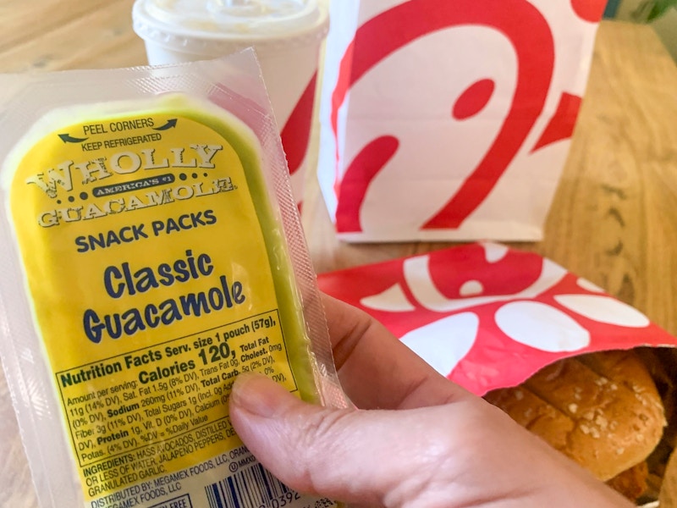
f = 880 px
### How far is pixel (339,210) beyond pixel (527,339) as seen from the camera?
Around 107 millimetres

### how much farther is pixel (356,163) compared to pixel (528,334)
Around 80 millimetres

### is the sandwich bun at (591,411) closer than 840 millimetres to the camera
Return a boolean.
True

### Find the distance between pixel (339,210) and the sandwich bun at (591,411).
Around 198 millimetres

